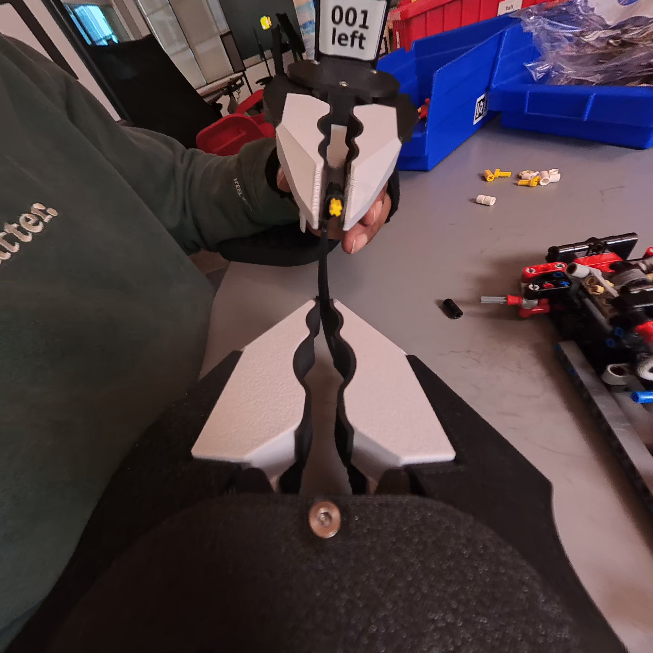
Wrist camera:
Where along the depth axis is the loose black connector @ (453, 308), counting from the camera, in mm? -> Roughly 201 millimeters from the viewpoint.
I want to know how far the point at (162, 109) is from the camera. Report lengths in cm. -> Approximately 86.9 centimeters.
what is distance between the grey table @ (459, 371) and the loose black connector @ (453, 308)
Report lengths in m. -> Approximately 0.050 meters.
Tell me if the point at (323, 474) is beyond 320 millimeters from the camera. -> Nope.
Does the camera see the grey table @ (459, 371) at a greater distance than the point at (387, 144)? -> Yep.
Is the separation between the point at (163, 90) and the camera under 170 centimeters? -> Yep.
